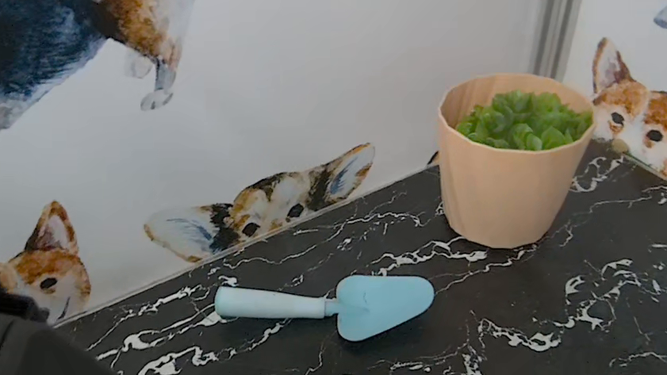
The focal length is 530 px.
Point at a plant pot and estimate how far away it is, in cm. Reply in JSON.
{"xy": [504, 186], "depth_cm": 46.3}
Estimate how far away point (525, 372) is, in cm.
43.0
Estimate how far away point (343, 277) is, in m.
0.520
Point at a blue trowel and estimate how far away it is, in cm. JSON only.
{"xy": [371, 305], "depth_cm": 47.7}
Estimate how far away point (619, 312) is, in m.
0.459
